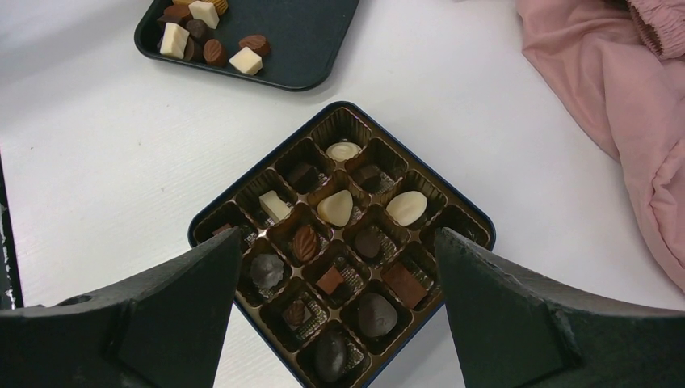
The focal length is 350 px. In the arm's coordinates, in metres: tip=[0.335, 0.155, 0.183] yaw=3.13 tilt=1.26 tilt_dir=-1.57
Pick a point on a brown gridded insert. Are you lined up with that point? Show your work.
Brown gridded insert: pixel (343, 125)
Where the gripper would land, going straight down: (344, 279)
Offset right in the image ≈ 0.000 m
Offset up in the image ≈ 0.141 m
Image right, in the arm's axes = (cos(yaw), sin(yaw)) = (cos(3.13), sin(3.13)) = (-1.000, 0.012)
Image up, in the arm's axes = (-sin(yaw), cos(yaw)) = (-0.012, -1.000)
Move = offset right × image right + offset up × image up = 0.000 × (-1.000, 0.012) + 0.141 × (-0.012, -1.000) = (-0.002, -0.141) m
Target = tip + move = (0.335, 0.155) + (-0.002, -0.141) = (0.333, 0.014) m
Distance to move = √((-0.002)² + (-0.141)²) = 0.141 m
Lined up (within 0.02 m)? 0.141 ≥ 0.02, so no
